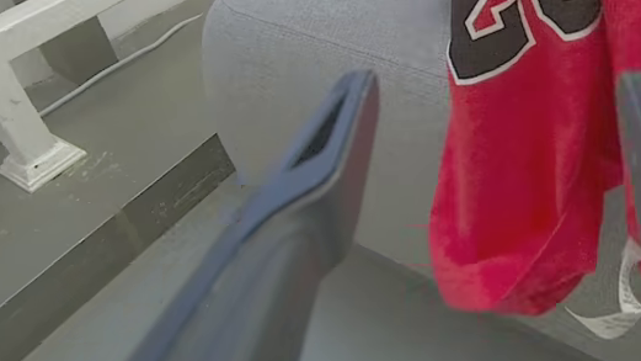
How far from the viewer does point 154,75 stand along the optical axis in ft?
3.061

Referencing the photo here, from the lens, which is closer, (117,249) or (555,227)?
(555,227)

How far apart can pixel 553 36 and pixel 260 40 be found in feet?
1.154

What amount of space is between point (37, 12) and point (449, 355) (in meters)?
0.578

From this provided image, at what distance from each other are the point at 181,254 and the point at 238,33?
0.330 m

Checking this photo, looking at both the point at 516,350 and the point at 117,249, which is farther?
the point at 117,249

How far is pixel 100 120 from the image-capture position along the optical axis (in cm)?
87.8

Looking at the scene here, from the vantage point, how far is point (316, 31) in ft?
1.611

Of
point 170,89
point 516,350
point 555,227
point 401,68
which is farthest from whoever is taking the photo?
point 170,89

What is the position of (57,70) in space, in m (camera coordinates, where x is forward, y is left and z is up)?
(1.018, 0.393, 0.172)

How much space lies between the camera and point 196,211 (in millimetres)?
828

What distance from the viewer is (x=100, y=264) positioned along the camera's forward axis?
2.494 ft

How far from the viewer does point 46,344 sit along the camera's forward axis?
740 millimetres

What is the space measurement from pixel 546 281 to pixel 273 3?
36.0 centimetres

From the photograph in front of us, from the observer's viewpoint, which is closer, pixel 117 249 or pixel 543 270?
pixel 543 270

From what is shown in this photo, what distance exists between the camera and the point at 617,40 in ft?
0.654

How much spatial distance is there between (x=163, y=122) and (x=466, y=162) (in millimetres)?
670

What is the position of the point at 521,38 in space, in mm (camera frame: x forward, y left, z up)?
(210, -72, 51)

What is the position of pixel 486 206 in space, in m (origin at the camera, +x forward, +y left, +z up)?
(0.246, -0.067, -0.012)

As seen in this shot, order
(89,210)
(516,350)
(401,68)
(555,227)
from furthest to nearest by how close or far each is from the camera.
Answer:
1. (89,210)
2. (516,350)
3. (401,68)
4. (555,227)

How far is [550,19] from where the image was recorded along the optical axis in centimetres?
20.4

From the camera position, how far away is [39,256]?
0.729m

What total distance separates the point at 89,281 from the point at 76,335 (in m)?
0.055
